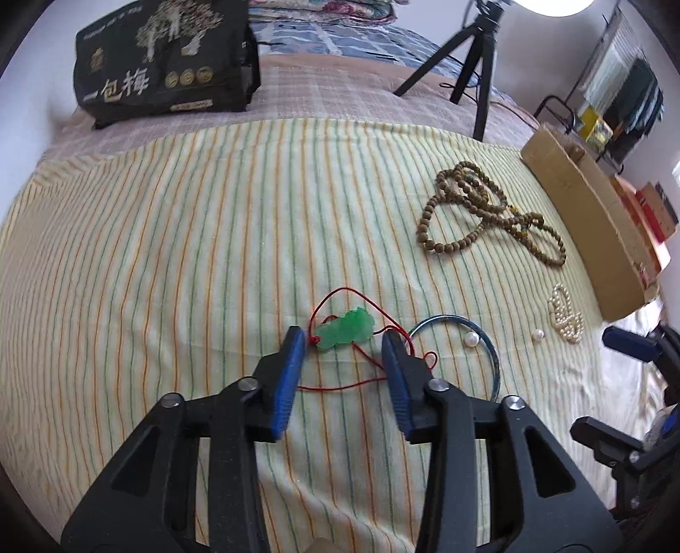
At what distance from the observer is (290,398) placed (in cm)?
8.6

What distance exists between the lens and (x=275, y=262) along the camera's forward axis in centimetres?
13.9

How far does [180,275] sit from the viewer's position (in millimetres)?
123

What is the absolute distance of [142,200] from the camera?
0.140 metres

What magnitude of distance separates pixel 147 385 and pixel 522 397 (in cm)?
21.6

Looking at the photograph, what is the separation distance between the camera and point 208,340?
0.112 meters

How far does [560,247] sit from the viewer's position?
18.9 cm

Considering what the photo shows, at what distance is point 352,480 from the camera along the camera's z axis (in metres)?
0.093

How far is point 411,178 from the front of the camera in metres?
0.194

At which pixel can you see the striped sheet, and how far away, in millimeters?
(169, 254), 127 millimeters

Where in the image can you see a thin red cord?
(338, 388)

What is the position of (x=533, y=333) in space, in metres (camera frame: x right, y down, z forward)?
(0.137, 0.047, 0.145)

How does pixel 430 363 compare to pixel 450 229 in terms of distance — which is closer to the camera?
pixel 430 363

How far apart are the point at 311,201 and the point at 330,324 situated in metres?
0.082

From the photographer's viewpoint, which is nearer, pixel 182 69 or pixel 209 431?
pixel 209 431

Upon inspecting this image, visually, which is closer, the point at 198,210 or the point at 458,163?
the point at 198,210

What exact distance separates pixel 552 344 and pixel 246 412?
0.207 metres

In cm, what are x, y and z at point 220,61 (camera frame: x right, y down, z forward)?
(-10.8, -18.5, 16.0)

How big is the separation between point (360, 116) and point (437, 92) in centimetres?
22.3
